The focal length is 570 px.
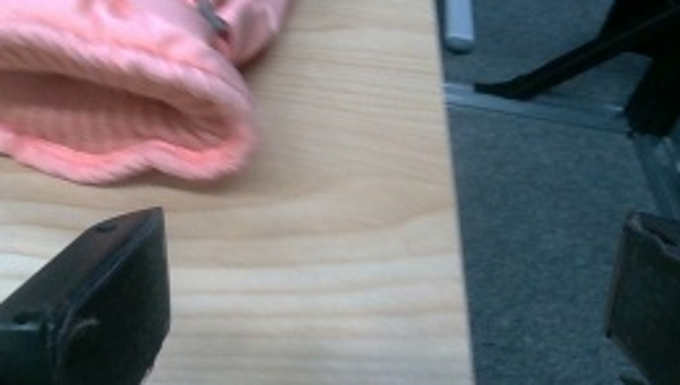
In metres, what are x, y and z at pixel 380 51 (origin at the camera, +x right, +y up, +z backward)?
(0.017, 0.061, -0.248)

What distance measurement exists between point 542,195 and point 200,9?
1020 millimetres

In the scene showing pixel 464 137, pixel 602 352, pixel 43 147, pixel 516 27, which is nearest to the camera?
pixel 43 147

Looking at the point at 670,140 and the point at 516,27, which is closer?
the point at 670,140

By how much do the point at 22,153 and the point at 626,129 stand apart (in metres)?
1.316

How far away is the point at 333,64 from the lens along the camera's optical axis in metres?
0.236

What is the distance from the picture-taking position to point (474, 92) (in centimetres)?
129.7

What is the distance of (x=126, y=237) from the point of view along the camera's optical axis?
3.22 inches

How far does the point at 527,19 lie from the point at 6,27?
159.8cm

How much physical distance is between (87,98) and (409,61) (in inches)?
5.23

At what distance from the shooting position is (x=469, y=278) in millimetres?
931

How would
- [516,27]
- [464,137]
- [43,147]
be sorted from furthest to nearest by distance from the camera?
1. [516,27]
2. [464,137]
3. [43,147]

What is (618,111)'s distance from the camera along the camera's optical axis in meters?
1.304

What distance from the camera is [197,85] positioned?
0.474 feet

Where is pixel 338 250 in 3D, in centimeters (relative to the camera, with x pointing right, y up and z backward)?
(0.0, -1.7, -16.9)

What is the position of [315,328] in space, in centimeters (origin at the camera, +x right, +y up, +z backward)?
(-0.7, -3.6, -14.9)

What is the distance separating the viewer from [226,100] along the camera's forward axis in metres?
0.150

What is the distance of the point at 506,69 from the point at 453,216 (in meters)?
1.279

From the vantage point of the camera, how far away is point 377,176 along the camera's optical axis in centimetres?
19.2

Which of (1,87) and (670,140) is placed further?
(670,140)

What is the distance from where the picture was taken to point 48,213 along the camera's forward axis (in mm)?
165

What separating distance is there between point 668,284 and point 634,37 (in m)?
1.231

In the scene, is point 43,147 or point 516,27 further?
point 516,27
